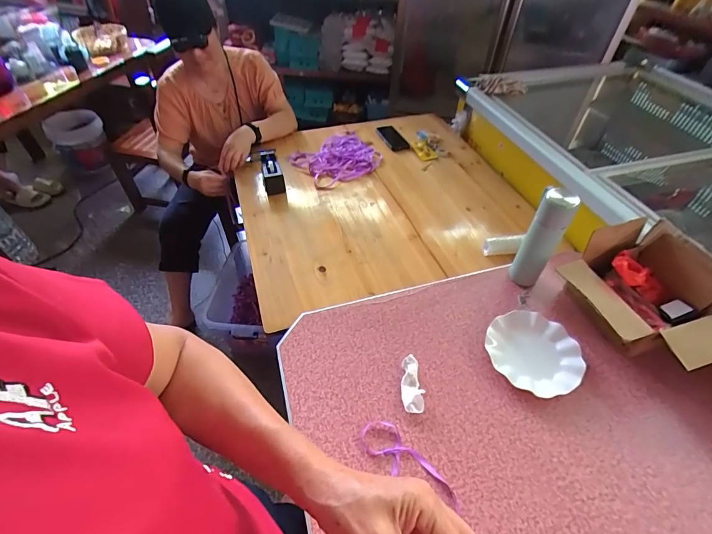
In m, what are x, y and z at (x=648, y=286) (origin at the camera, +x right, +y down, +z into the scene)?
(0.584, 0.039, 0.725)

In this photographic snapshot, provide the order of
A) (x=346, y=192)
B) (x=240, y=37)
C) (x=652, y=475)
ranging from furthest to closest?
(x=240, y=37)
(x=346, y=192)
(x=652, y=475)

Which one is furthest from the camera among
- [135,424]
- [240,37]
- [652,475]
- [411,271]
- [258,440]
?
[240,37]

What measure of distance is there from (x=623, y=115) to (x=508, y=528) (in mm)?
2087

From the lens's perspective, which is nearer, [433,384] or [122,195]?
[433,384]

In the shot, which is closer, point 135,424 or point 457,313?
point 135,424

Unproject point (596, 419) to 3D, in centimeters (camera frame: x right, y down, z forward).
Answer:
(43.0, 27.2, 64.9)

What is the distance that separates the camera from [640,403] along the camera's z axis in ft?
2.198

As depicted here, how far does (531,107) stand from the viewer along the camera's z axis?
1.471 meters

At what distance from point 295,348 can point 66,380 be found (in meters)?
0.561

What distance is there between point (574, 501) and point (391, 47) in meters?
1.858

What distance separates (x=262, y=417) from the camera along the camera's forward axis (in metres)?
0.330

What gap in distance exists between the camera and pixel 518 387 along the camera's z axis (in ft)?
2.242

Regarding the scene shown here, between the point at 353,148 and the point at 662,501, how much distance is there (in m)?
1.125

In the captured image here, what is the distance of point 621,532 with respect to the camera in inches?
21.37

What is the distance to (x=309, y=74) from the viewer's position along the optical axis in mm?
2110

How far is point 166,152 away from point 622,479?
1616 mm

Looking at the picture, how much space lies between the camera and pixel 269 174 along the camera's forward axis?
3.615 feet

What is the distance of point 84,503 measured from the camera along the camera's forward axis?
17.8cm

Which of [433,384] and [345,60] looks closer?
[433,384]

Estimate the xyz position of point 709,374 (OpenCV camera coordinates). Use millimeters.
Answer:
(670, 205, 688)

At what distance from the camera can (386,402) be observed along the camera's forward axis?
2.218 feet

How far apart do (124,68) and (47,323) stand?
8.158 feet
